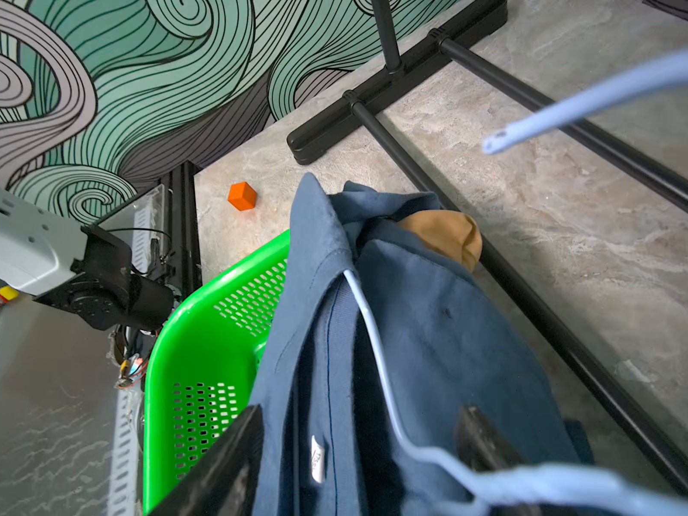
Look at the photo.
please estimate depth for the spot at pixel column 349, row 294
0.156 meters.

please estimate depth for the spot at pixel column 473, row 62
0.410 meters.

please estimate depth for the spot at pixel column 281, row 86
0.567 meters.

please estimate depth for the spot at pixel column 47, row 167
0.553 meters.

please estimate depth for the spot at pixel column 299, row 444
0.146 meters.

please estimate depth for the spot at pixel column 349, row 175
0.433 meters.

Distance of the spot at pixel column 33, row 98 from the lens?
0.474 meters.

